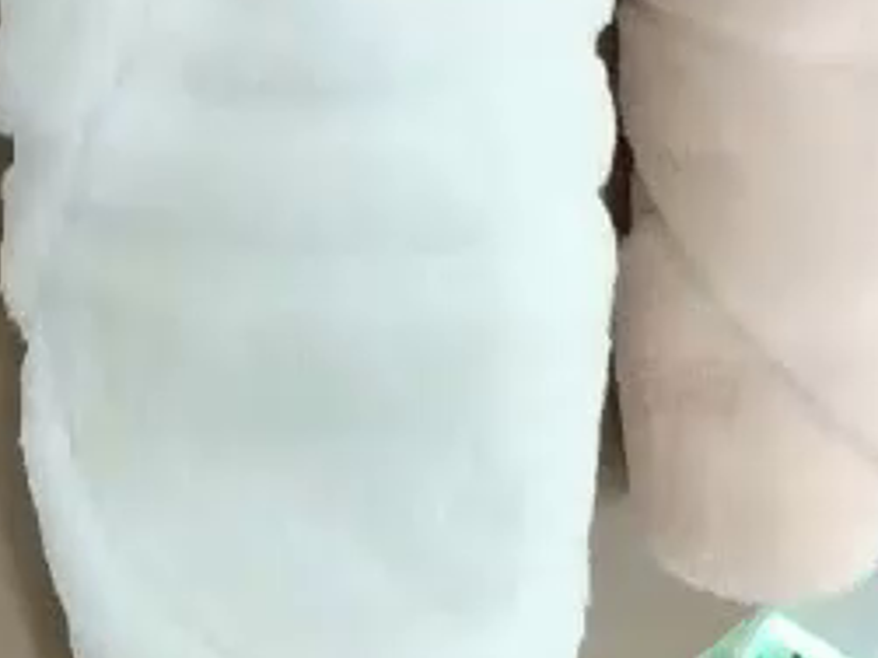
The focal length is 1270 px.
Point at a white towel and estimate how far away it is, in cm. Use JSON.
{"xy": [299, 194], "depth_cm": 14.2}
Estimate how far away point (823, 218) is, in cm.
24.3
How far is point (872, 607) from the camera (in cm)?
67.3
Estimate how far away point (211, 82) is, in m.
0.137
